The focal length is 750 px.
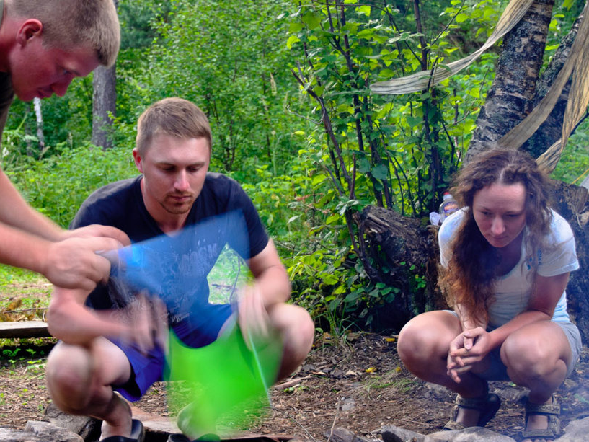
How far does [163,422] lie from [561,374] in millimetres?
1576

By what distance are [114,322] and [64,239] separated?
25.2 inches

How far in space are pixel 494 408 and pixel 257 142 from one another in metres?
5.83

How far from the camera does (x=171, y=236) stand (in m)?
2.81

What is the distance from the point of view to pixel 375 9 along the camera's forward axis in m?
13.2

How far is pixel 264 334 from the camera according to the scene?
2655mm

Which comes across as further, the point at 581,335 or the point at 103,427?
the point at 581,335

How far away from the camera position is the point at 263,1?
9782 millimetres

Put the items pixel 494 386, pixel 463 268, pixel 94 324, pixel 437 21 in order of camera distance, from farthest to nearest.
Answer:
pixel 437 21
pixel 494 386
pixel 463 268
pixel 94 324

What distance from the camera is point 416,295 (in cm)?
420

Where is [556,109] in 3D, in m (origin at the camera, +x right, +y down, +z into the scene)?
(1.38, -0.59, 4.13)

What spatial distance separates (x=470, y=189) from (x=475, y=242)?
0.25m

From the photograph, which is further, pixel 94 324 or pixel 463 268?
pixel 463 268

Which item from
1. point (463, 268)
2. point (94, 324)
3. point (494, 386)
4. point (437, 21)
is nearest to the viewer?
point (94, 324)

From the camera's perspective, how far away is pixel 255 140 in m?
8.61

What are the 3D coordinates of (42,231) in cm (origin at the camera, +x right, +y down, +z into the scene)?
(-83, 3, 240)

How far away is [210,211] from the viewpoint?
2.86m

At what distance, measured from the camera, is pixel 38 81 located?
2.06 metres

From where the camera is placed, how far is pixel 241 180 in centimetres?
818

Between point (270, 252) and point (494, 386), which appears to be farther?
point (494, 386)

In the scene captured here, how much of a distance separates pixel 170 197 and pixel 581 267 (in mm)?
2373

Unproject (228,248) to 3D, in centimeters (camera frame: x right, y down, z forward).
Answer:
(-27, 11, 296)

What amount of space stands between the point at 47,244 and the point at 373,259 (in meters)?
2.59
